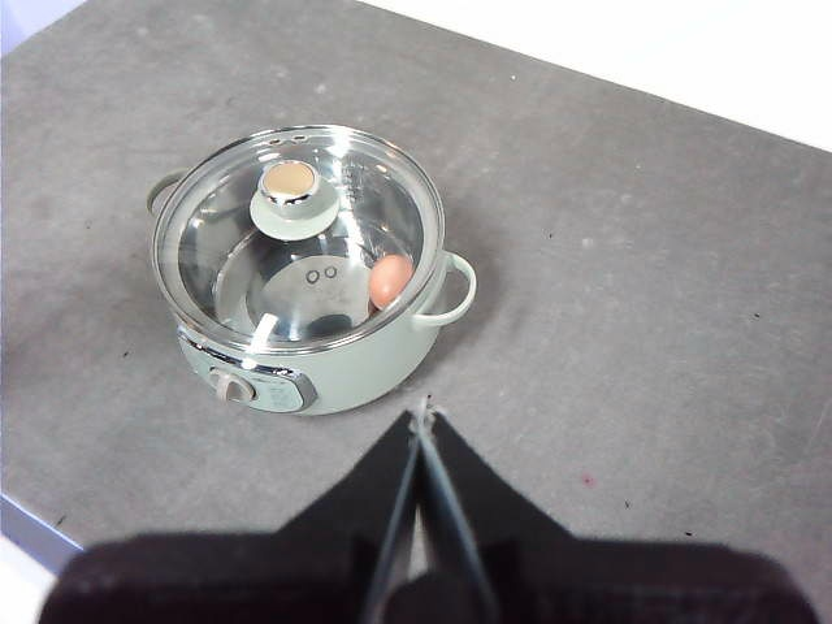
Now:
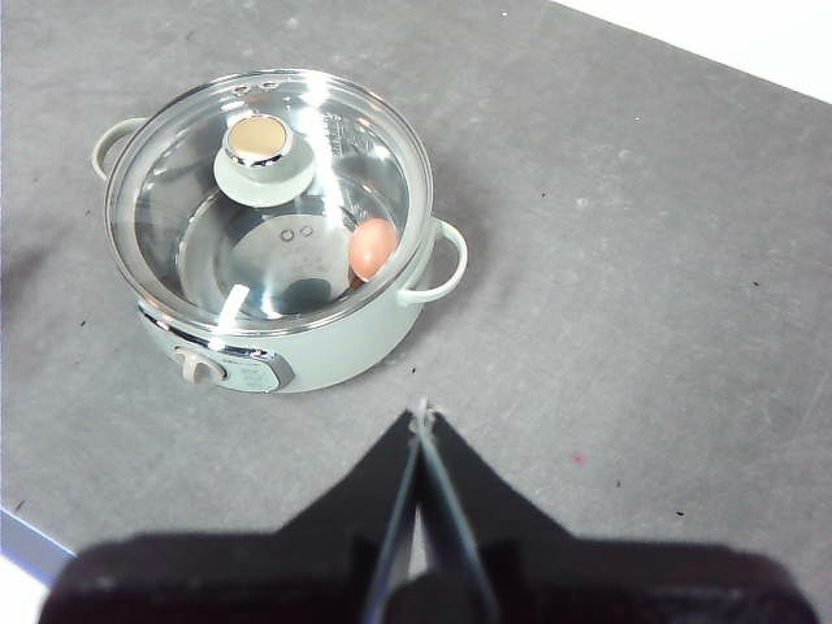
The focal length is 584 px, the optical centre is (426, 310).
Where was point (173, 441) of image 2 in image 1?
[204, 461]
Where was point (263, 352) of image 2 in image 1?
[289, 371]
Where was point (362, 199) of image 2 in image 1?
[381, 240]
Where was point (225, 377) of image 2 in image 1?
[254, 397]
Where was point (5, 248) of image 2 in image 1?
[59, 288]
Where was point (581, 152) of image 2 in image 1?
[586, 197]
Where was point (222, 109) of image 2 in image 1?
[259, 160]
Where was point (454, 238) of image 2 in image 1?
[464, 269]
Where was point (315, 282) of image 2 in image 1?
[338, 317]
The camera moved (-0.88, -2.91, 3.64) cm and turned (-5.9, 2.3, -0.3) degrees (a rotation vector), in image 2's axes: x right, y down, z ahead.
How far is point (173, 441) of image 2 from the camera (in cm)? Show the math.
Match in image 1: (204, 461)
Lens distortion: small
Corrected for the turn = (204, 461) rotated by (5.9, -2.3, 0.3) degrees = (181, 399)
Parallax in y = 399 - 441 = -42 px
Pixels from centre = 399 - 310 = 89 px
Depth = (focal length * move down - pixels from centre * move ahead) / parallax = (584 * (-2.91) - 89 * 3.64) / (-42) = (-1699.44 - 323.96) / (-42) = -2023.4 / (-42) = 48.2 cm
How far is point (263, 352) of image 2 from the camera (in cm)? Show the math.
Match in image 1: (289, 371)
Lens distortion: small
Corrected for the turn = (289, 371) rotated by (5.9, -2.3, 0.3) degrees = (265, 310)
Parallax in y = 310 - 352 = -42 px
Pixels from centre = 310 - 310 = 0 px
Depth = (focal length * move down - pixels from centre * move ahead) / parallax = (584 * (-2.91) - 0 * 3.64) / (-42) = (-1699.44 - 0) / (-42) = -1699.44 / (-42) = 40.5 cm
